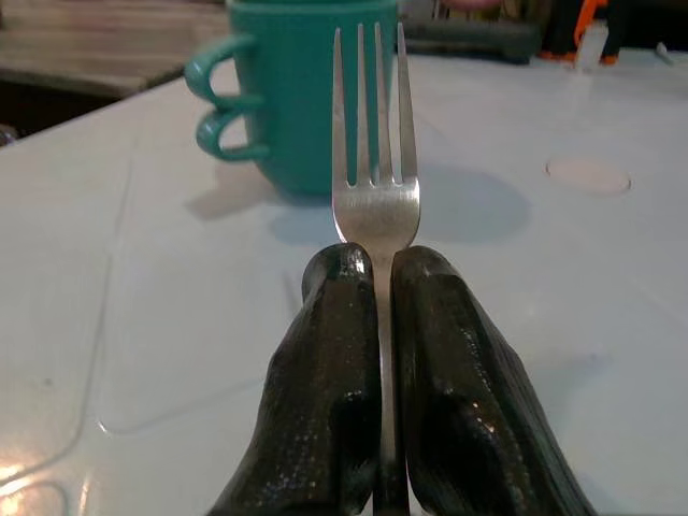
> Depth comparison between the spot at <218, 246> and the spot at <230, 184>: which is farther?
the spot at <230, 184>
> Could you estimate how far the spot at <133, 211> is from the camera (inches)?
9.2 inches
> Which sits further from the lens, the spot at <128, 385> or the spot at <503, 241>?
the spot at <503, 241>
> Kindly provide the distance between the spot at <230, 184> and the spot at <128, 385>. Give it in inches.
5.6 inches
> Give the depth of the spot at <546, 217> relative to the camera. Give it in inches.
8.6 inches
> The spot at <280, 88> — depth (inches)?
7.3 inches
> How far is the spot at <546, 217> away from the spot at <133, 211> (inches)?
8.5 inches
